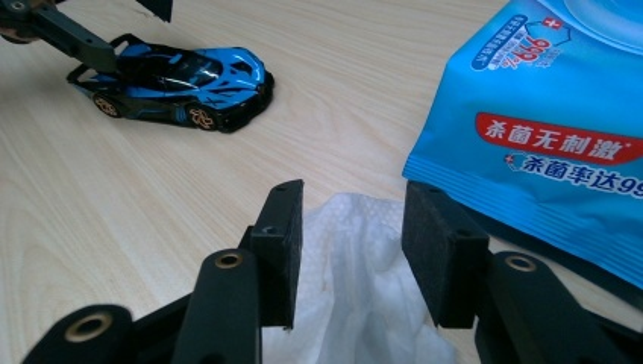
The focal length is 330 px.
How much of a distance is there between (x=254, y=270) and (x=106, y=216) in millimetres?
167

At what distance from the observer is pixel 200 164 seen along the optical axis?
0.21 meters

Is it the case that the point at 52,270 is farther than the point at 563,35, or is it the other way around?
the point at 52,270

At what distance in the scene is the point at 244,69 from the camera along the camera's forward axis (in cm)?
23.4

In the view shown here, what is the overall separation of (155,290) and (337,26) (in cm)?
25.4

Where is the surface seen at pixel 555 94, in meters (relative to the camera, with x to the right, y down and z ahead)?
(0.078, -0.029, 0.109)

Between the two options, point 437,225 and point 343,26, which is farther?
point 343,26

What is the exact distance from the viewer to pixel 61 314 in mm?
154

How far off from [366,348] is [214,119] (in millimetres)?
163

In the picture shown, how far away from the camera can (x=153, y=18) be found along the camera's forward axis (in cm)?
38.0

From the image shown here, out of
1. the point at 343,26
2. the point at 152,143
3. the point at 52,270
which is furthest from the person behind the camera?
the point at 343,26

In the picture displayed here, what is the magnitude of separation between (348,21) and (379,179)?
188 mm

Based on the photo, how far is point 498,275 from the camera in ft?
0.21

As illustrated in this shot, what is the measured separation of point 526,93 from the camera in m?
0.11

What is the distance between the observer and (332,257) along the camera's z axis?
15.1 centimetres

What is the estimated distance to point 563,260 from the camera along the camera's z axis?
135 millimetres

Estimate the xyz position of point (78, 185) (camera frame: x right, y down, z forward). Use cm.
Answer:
(-15.7, 0.3, 21.2)

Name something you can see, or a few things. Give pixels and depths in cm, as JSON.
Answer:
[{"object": "wipe", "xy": [349, 288], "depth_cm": 14.1}]
